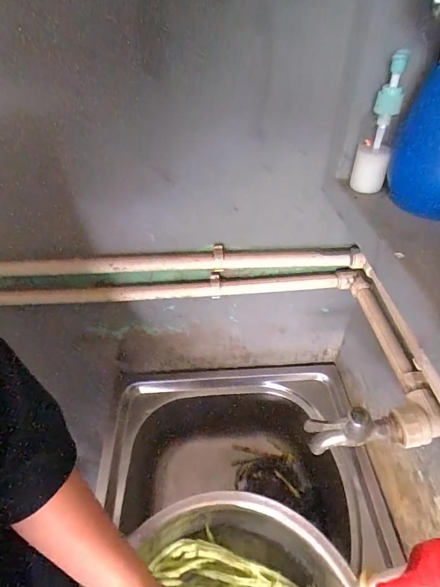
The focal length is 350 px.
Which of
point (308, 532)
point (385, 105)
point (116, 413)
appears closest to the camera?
point (385, 105)

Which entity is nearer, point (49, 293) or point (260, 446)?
point (49, 293)

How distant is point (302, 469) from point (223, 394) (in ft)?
0.74

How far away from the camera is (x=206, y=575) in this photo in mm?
475

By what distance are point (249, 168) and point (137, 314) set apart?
301 millimetres

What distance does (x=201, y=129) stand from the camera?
34.6cm

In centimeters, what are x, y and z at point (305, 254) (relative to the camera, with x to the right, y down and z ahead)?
(11.8, -5.4, 48.9)

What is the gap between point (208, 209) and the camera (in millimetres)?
459

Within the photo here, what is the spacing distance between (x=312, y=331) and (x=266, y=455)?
0.29 metres

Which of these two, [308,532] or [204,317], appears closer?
[308,532]

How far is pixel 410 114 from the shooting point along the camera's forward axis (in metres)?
0.32

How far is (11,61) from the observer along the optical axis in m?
0.36

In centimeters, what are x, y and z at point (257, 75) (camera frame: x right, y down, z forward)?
(2.7, -15.4, 24.9)

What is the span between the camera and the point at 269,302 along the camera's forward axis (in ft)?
1.81

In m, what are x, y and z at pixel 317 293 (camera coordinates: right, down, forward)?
(0.150, 0.000, 0.539)

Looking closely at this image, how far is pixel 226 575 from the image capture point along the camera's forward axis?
18.27 inches

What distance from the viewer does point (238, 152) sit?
0.37 metres

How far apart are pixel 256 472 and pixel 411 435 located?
450mm

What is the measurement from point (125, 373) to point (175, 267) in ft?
0.98

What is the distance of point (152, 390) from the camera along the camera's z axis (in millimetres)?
671

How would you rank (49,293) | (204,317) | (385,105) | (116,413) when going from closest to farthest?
(385,105), (49,293), (204,317), (116,413)

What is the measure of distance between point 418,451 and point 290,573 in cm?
25.8

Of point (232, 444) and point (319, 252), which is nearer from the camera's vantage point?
point (319, 252)
